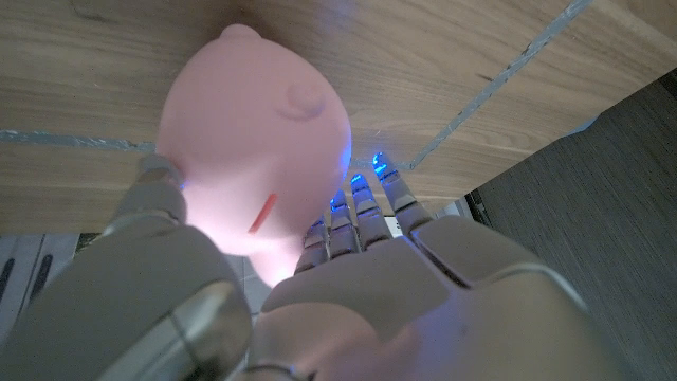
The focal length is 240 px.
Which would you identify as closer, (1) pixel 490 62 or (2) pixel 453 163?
(1) pixel 490 62

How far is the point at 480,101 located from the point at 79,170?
19.36 inches

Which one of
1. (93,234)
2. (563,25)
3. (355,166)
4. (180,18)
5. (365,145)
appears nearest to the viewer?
(180,18)

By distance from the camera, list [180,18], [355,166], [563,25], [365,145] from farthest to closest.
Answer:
[355,166], [365,145], [563,25], [180,18]

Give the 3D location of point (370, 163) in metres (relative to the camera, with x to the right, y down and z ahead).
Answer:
(0.058, -0.046, 0.366)

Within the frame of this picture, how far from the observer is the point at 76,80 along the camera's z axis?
195mm

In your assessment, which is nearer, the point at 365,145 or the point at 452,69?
the point at 452,69

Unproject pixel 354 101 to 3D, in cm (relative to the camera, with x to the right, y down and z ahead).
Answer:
(2.3, -9.4, 25.6)

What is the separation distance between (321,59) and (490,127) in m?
0.26

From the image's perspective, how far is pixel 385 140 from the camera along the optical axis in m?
0.32

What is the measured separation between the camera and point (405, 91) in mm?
253

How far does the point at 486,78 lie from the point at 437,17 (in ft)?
0.34

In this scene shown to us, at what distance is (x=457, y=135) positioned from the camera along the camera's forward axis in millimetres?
337

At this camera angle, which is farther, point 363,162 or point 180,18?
point 363,162

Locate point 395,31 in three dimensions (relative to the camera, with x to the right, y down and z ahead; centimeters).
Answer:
(5.1, -12.6, 19.7)

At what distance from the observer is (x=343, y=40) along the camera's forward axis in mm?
198

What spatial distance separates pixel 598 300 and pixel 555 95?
142.5cm

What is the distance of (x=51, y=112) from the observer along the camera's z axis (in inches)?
8.54

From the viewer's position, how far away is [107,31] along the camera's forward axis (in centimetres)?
16.8

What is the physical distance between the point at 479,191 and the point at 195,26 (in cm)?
194.4

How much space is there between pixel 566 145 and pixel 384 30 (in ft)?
5.48

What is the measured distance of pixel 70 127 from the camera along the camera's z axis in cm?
23.3

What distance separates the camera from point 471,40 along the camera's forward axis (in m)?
0.21
